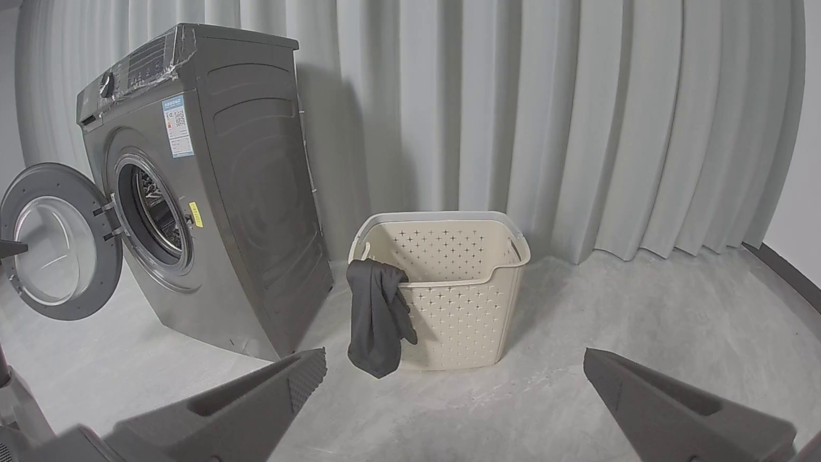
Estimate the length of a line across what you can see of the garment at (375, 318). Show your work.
Actual size ≈ 11.8 cm
Edges: (350, 319), (410, 317)
Size in the image = √((410 - 350)² + (319 - 317)²) = 60 px
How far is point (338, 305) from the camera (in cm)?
88.3
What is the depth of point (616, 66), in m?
0.737
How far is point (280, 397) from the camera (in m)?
0.069
